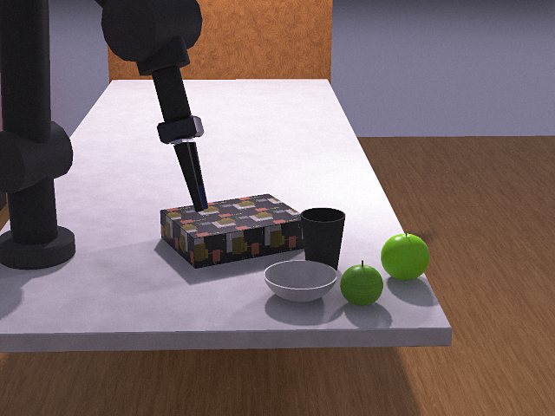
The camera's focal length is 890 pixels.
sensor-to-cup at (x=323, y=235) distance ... 1.43 meters
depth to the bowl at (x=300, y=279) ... 1.41 meters
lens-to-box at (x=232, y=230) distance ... 1.50 meters
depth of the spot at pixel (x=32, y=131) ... 1.42 meters
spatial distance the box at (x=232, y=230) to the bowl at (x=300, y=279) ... 0.16 meters
